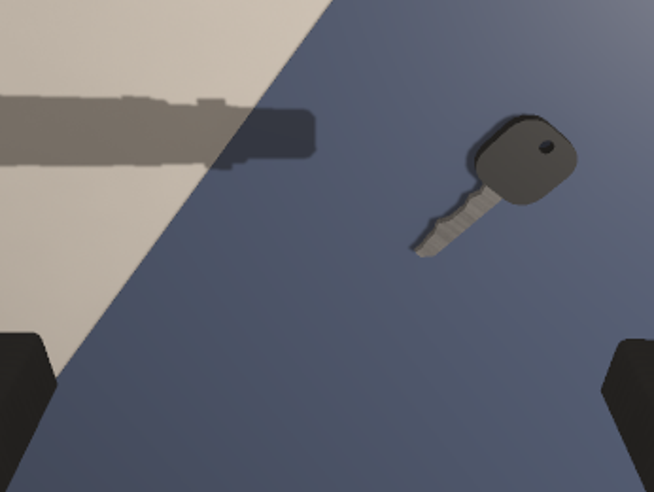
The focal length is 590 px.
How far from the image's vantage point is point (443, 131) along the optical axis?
6.01 inches

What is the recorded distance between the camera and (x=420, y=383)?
21.5 cm

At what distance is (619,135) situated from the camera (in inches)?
5.93

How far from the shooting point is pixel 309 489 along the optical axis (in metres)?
0.26

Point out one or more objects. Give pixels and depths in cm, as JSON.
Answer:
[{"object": "key", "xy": [509, 175], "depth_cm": 15.6}]

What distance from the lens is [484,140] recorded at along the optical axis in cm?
15.4

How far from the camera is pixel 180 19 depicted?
13.8cm

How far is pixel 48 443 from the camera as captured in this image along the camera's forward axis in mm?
249
